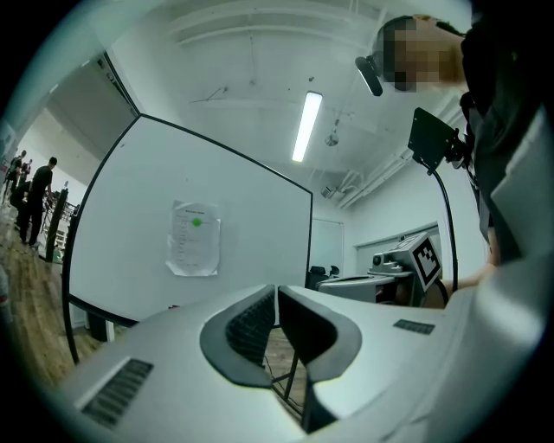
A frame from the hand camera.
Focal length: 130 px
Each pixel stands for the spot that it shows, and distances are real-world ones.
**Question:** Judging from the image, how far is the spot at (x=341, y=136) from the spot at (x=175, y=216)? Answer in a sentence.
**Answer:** From the spot at (x=341, y=136) to the spot at (x=175, y=216) it is 9.9 feet.

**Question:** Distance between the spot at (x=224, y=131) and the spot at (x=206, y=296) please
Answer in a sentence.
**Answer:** The estimated distance from the spot at (x=206, y=296) to the spot at (x=224, y=131) is 10.5 feet.

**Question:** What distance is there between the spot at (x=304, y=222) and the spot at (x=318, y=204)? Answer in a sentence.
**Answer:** The spot at (x=304, y=222) and the spot at (x=318, y=204) are 10.0 feet apart.

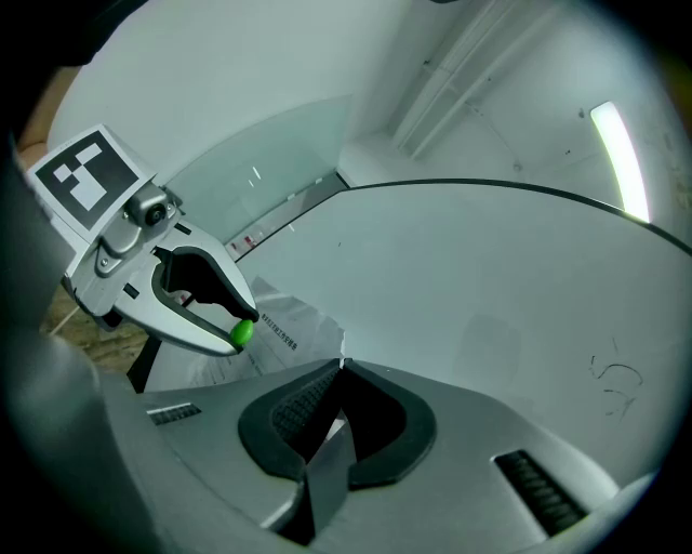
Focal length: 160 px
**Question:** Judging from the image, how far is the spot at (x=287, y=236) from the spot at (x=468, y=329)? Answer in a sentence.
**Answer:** From the spot at (x=287, y=236) to the spot at (x=468, y=329) it is 1.5 feet.

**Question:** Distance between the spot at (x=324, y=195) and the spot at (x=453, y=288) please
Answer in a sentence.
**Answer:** The estimated distance from the spot at (x=453, y=288) to the spot at (x=324, y=195) is 7.2 feet.

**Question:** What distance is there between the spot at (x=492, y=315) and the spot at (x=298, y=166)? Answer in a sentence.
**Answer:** The spot at (x=492, y=315) and the spot at (x=298, y=166) are 5.1 feet apart.

